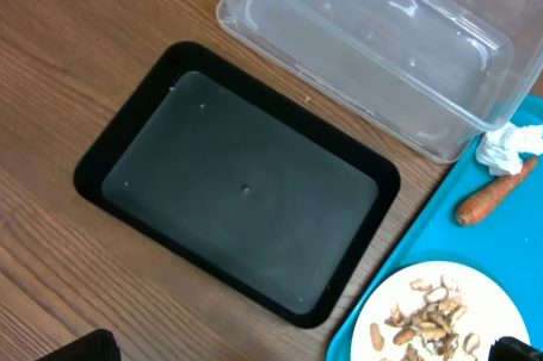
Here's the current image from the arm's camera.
Tell me how long the black tray seen at (x=239, y=197) is, end to end. [millimetres]

277

need width of the black tray seen at (x=239, y=197)
[millimetres]

191

